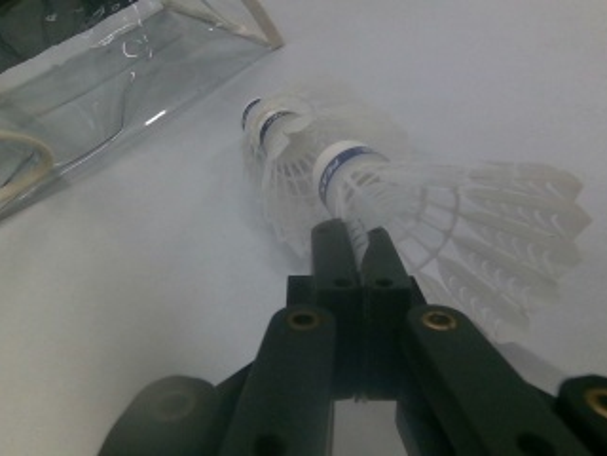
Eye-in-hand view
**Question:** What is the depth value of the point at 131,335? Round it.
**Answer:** Roughly 0.18 m from the viewpoint.

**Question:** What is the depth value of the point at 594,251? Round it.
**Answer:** Roughly 0.15 m from the viewpoint.

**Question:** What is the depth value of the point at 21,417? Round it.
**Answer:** Roughly 0.16 m from the viewpoint.

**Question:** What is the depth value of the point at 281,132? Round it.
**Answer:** Roughly 0.18 m from the viewpoint.

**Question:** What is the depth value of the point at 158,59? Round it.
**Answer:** Roughly 0.35 m from the viewpoint.

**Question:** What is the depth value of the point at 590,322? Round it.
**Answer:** Roughly 0.13 m from the viewpoint.

